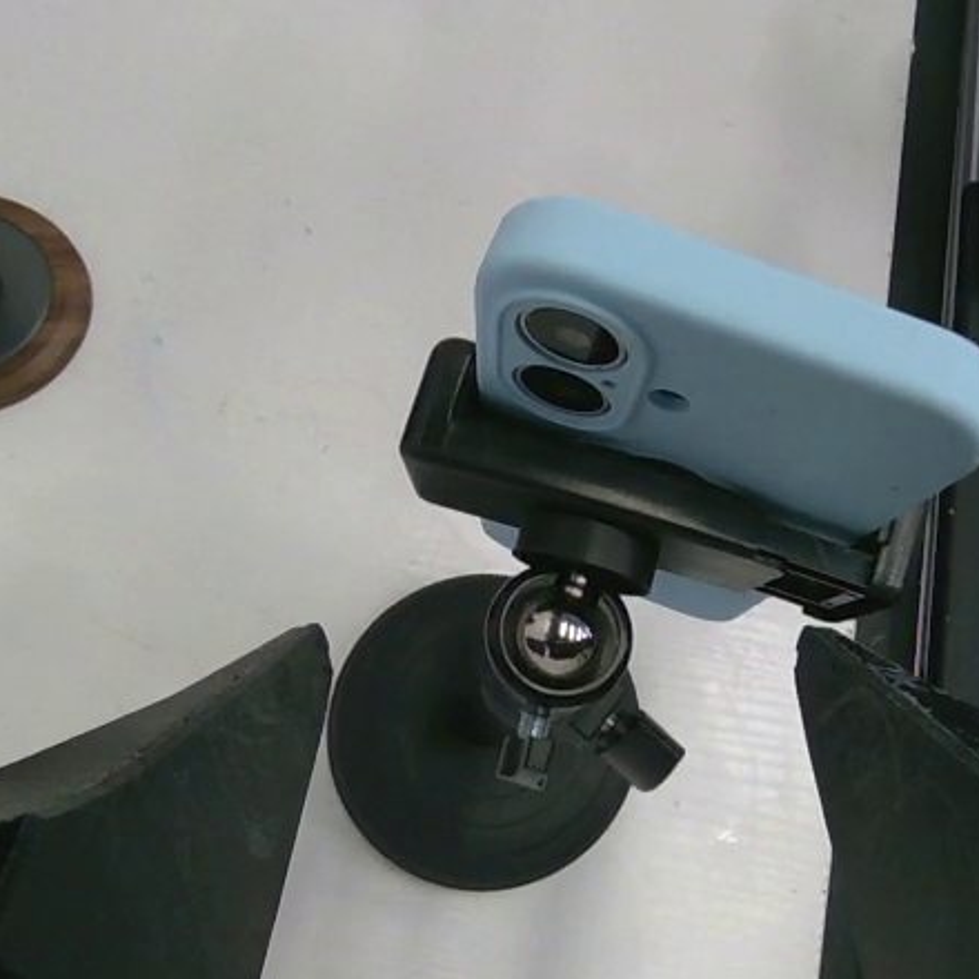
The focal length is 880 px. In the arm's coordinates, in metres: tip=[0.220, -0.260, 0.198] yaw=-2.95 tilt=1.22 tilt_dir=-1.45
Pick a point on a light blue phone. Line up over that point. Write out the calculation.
Light blue phone: at (666, 345)
Spot straight below the gripper: (553, 657)
Gap right in the image ≈ 0.007 m
Gap up in the image ≈ 0.032 m
Image right, in the arm's axes = (cos(yaw), sin(yaw)) = (cos(-2.95), sin(-2.95)) = (-0.982, -0.190)
Image up, in the arm's axes = (-sin(yaw), cos(yaw)) = (0.190, -0.982)
Move = gap right × image right + gap up × image up = 0.007 × (-0.982, -0.190) + 0.032 × (0.190, -0.982) = (-0.001, -0.033) m
Goal = tip + move = (0.220, -0.260) + (-0.001, -0.033) = (0.219, -0.293) m
Distance to move = √((-0.001)² + (-0.033)²) = 0.033 m
Lined up already (within 0.02 m)? 0.033 ≥ 0.02, so no
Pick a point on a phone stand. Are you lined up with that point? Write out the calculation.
Phone stand: at (448, 799)
Spot straight below the gripper: (553, 657)
Gap right in the image ≈ -0.008 m
Gap up in the image ≈ -0.016 m
Image right, in the arm's axes = (cos(yaw), sin(yaw)) = (cos(-2.95), sin(-2.95)) = (-0.982, -0.190)
Image up, in the arm's axes = (-sin(yaw), cos(yaw)) = (0.190, -0.982)
Move = gap right × image right + gap up × image up = -0.008 × (-0.982, -0.190) + (-0.016) × (0.190, -0.982) = (0.005, 0.017) m
Goal = tip + move = (0.220, -0.260) + (0.005, 0.017) = (0.225, -0.243) m
Distance to move = √(0.005² + 0.017²) = 0.018 m
Lined up (within 0.02 m)? 0.018 < 0.02, so yes
